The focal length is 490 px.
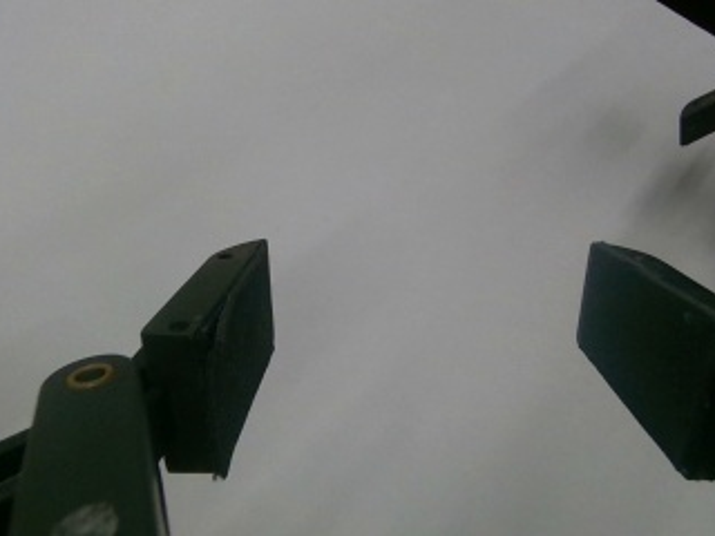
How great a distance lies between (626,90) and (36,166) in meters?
0.376

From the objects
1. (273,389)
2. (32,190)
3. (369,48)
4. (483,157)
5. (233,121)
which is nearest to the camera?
(273,389)

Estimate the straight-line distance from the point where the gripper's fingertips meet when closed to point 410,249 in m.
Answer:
0.134

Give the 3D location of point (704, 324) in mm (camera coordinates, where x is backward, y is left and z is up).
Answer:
(-69, -52, -8)

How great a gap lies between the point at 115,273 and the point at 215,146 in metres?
0.084

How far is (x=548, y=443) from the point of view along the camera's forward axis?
0.681 feet

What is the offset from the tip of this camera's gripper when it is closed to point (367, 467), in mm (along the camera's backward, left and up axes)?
(-79, 11, -76)

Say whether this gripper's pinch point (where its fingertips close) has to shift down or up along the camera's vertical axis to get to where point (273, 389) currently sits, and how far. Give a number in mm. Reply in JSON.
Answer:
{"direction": "down", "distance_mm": 47}

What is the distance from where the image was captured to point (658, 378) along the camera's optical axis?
7.9 cm

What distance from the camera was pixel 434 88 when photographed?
309 mm

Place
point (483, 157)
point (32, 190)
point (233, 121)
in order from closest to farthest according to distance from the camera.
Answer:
1. point (32, 190)
2. point (233, 121)
3. point (483, 157)

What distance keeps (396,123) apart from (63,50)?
18.6 cm

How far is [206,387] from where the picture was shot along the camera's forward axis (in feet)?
0.232

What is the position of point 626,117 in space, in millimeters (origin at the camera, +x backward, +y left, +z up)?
(-333, -190, 106)

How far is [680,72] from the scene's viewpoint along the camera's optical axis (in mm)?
372

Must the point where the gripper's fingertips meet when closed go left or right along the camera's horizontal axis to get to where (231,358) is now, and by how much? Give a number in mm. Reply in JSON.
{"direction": "left", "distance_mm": 35}

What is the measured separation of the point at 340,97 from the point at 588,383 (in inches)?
8.13

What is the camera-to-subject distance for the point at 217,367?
0.074 m

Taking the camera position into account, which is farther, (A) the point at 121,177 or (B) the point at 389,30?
(B) the point at 389,30

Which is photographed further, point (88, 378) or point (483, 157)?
point (483, 157)

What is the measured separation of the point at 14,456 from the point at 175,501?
125 millimetres

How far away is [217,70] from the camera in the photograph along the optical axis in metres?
0.281

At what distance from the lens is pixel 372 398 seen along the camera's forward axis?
0.668ft

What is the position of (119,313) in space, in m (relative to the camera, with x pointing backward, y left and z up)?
(-0.203, 0.097, -0.019)

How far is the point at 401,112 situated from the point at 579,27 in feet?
0.653

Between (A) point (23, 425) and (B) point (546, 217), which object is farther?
(B) point (546, 217)

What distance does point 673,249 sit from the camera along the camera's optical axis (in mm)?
280
